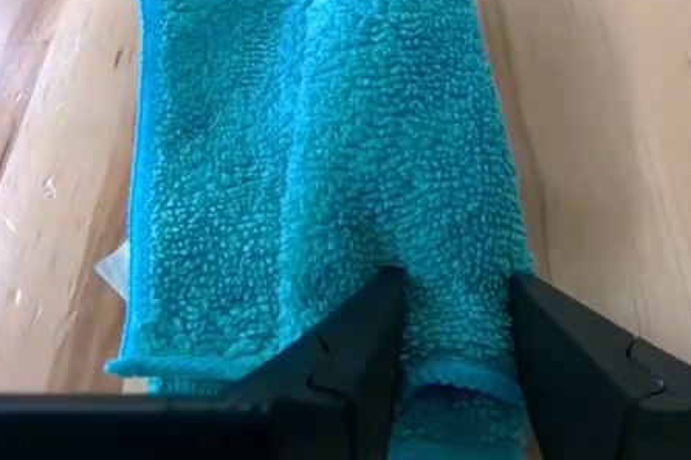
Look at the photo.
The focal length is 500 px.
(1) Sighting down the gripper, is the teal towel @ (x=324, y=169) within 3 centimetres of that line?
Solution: no
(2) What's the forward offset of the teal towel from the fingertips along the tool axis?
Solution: The teal towel: 0.6 centimetres.
